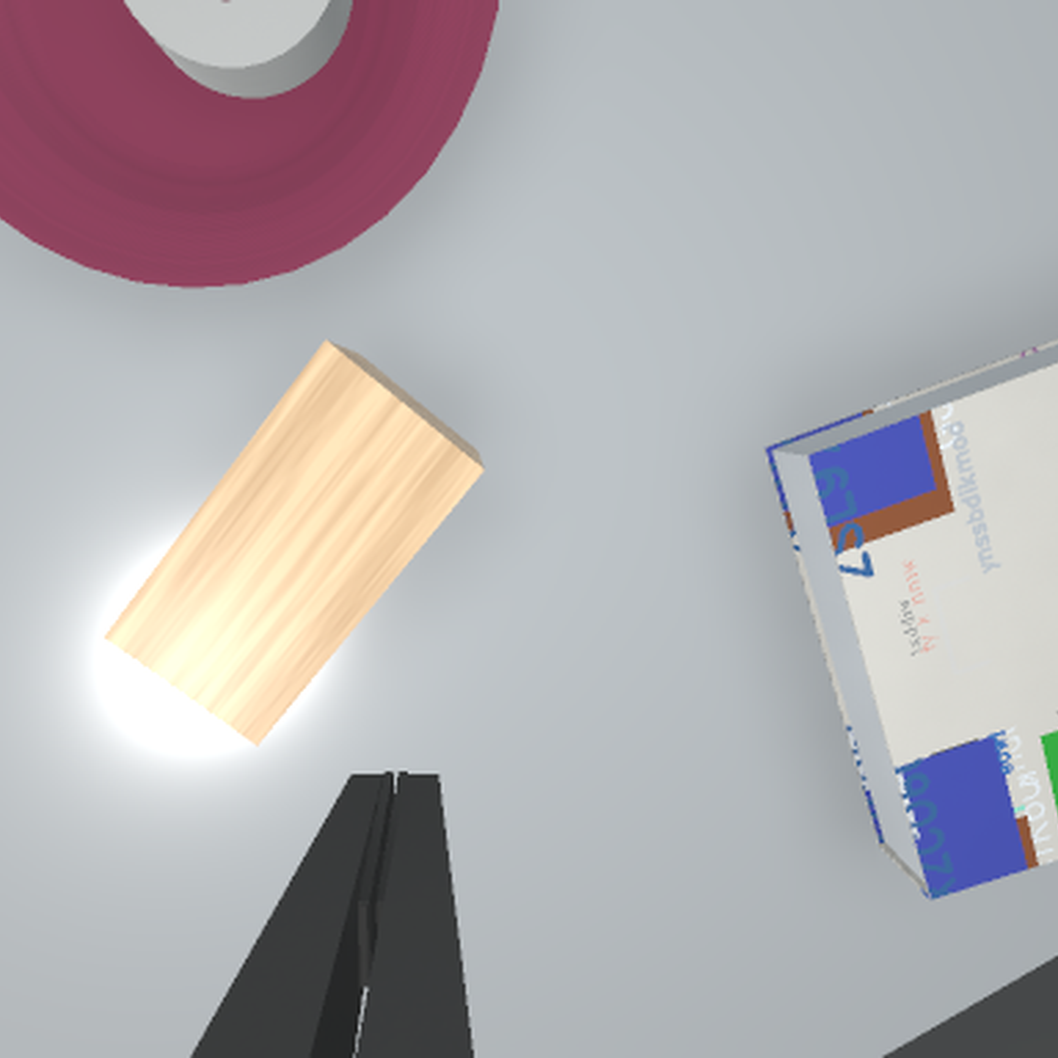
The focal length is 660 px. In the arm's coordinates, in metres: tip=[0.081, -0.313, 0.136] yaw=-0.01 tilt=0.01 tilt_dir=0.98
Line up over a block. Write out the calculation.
Block: pixel (296, 541)
Going straight down, the gripper lands at: (430, 577)
Offset right in the image ≈ -0.032 m
Offset up in the image ≈ 0.027 m
Image right, in the arm's axes = (cos(yaw), sin(yaw)) = (cos(-0.01), sin(-0.01)) = (1.000, -0.010)
Image up, in the arm's axes = (-sin(yaw), cos(yaw)) = (0.010, 1.000)
Move = offset right · image right + offset up · image up = -0.032 · (1.000, -0.010) + 0.027 · (0.010, 1.000) = (-0.032, 0.027) m
New position = tip + move = (0.081, -0.313) + (-0.032, 0.027) = (0.049, -0.286) m
Length of the move = √((-0.032)² + 0.027²) = 0.042 m
Already lined up (within 0.02 m)? 0.042 ≥ 0.02, so no
